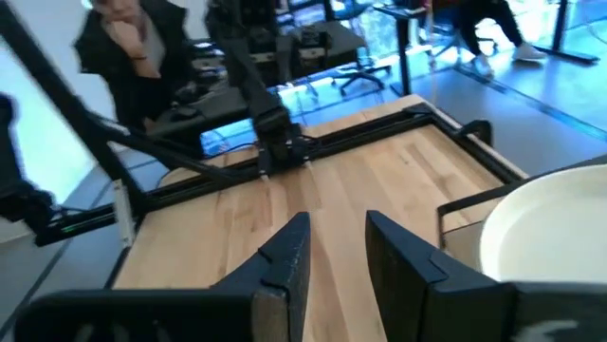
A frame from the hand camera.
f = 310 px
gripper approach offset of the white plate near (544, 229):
11 cm.
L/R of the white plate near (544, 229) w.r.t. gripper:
Right.
